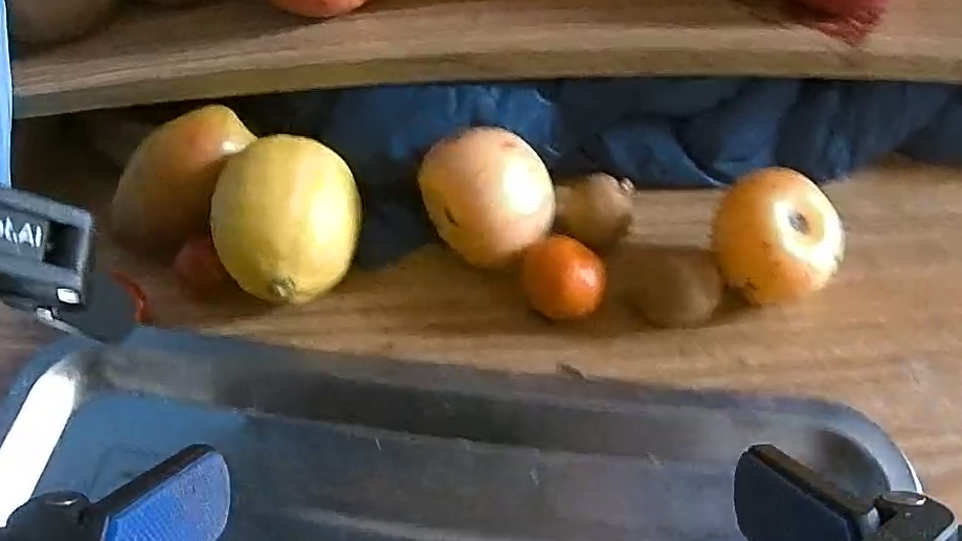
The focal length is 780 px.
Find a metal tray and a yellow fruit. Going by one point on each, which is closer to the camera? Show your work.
Metal tray: pixel (410, 513), depth ≈ 22.6 cm
Yellow fruit: pixel (283, 206), depth ≈ 26.3 cm
Depths: 22.6 < 26.3
Closer: metal tray
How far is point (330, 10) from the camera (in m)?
0.297
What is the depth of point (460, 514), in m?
0.225
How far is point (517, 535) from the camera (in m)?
0.219
